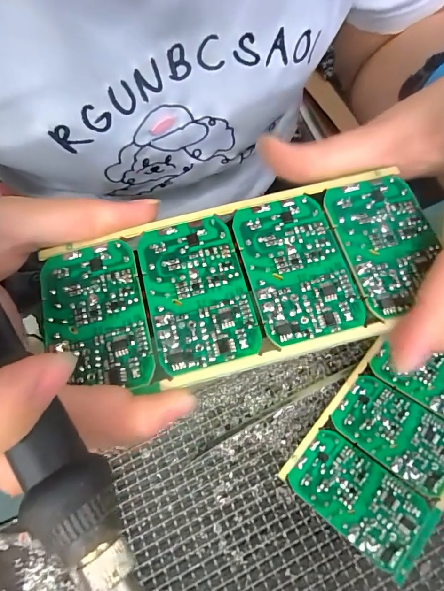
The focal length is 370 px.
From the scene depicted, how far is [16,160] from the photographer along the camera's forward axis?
24.5 cm

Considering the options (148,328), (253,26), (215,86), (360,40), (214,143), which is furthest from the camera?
(360,40)

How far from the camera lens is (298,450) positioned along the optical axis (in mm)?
207

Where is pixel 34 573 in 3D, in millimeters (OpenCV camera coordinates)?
(-116, 172, 233)

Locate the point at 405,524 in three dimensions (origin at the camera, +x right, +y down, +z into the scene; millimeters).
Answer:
(86, 108, 177)

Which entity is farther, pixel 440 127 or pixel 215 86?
pixel 215 86

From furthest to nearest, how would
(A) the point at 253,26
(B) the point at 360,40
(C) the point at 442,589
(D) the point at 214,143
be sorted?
(B) the point at 360,40
(D) the point at 214,143
(A) the point at 253,26
(C) the point at 442,589

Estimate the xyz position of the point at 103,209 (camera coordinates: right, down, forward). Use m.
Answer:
(-0.047, -0.034, 0.146)

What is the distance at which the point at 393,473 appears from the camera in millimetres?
190

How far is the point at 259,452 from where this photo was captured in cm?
22.5

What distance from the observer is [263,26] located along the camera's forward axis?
22.9 cm

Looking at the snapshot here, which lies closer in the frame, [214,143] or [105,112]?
[105,112]

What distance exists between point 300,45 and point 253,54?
1.38 inches

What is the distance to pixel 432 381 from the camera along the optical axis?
0.687ft

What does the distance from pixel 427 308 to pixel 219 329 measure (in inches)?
2.81

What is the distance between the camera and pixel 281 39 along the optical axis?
239mm

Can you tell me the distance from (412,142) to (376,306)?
0.08 m

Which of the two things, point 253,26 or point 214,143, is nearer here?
point 253,26

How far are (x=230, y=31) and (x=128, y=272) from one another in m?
0.18

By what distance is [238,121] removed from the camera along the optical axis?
0.28 m

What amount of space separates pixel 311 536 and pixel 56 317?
6.80 inches

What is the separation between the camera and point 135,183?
0.29 metres
